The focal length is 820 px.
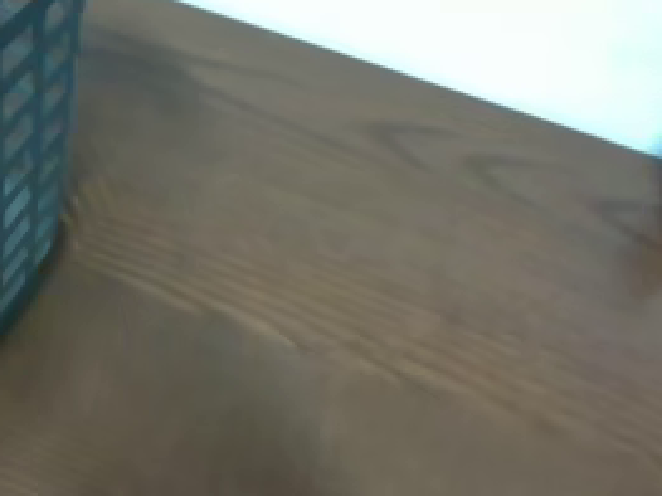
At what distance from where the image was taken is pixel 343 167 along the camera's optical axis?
65.9 centimetres

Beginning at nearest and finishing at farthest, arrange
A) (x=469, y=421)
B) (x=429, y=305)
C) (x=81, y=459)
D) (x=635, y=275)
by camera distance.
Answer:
1. (x=81, y=459)
2. (x=469, y=421)
3. (x=429, y=305)
4. (x=635, y=275)

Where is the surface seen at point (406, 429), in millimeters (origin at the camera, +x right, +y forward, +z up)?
(46, 501, -112)

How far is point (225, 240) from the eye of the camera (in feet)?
1.893

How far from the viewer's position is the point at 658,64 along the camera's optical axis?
709 mm

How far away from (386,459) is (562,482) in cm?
11.2

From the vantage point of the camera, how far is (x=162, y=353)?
0.499 meters

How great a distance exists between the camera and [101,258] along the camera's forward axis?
542mm

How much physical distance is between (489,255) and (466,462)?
0.184 meters

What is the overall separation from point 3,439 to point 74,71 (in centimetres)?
20.3

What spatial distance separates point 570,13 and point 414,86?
0.472ft

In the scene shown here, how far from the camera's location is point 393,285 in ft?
1.908

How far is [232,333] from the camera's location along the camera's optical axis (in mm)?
522

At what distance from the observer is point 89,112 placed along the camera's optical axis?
64.0cm

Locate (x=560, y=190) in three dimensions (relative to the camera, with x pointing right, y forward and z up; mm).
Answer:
(189, 698, 47)

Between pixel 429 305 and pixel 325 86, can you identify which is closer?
pixel 429 305

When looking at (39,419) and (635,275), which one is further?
(635,275)

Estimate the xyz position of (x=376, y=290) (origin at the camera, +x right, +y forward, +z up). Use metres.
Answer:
(0.031, 0.575, -0.031)

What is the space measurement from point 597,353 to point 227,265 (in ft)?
0.872

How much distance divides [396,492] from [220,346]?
0.464 ft

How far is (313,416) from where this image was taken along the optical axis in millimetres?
493

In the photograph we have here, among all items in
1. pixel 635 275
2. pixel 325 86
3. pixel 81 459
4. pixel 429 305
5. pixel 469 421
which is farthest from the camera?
pixel 325 86

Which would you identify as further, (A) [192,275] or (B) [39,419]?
(A) [192,275]
